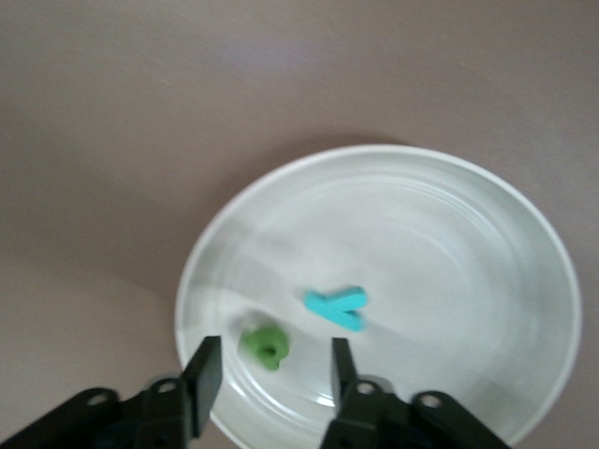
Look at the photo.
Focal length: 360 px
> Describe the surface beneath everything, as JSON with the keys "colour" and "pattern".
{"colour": "brownish beige", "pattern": "plain"}
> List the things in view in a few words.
White plate, blue Y-shaped piece, green piece, black gripper fingers
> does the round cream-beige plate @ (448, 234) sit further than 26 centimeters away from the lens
Nope
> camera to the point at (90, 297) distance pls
Roughly 20.9 centimeters
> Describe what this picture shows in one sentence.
A black two-fingered gripper reaches over a round white plate holding a small blue Y-shaped piece and a small green piece with a hole in it.
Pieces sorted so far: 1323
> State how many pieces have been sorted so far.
1323 pieces
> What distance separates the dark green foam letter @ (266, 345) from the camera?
Roughly 20.3 centimeters
